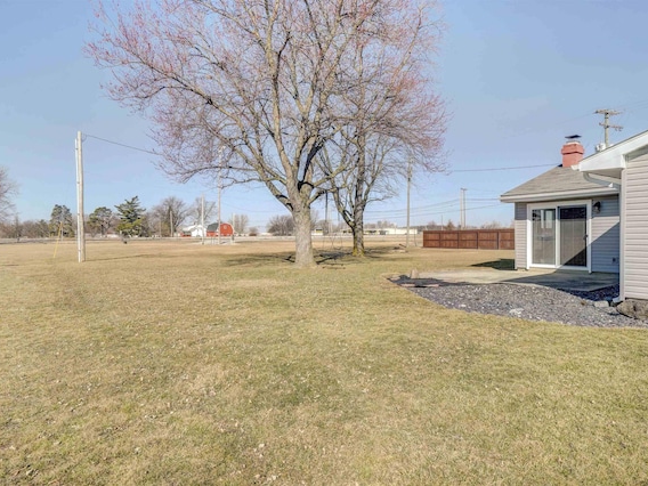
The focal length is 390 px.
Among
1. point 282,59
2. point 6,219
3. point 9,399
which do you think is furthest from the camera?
point 6,219

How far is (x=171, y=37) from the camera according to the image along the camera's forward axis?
12.6 m

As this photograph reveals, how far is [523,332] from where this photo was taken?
208 inches

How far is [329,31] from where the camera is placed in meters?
12.9

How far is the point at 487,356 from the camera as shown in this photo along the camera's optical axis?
170 inches

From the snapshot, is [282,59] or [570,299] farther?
[282,59]

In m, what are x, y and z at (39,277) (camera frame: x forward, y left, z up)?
(13.00, 9.50, -1.16)

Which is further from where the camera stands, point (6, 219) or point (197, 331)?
point (6, 219)

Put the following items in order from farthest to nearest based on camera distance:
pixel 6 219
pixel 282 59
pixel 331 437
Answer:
pixel 6 219 → pixel 282 59 → pixel 331 437

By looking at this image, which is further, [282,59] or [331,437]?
[282,59]

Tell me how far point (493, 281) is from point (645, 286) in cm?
424

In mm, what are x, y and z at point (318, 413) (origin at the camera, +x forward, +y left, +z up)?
(3056, 41, -1323)

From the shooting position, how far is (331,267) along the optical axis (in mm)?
16006

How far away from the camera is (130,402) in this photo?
3.27 m

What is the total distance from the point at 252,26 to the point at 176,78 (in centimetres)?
311

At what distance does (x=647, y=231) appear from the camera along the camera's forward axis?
6.24 m

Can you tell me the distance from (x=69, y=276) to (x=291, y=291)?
8846 millimetres

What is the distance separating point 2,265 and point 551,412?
22.2 meters

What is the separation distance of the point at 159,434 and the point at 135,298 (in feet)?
21.4

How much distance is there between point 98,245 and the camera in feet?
144

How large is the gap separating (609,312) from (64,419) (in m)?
7.46

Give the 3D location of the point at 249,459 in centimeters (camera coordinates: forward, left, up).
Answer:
(245, 47, -135)

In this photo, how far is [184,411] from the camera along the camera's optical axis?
3.12 metres
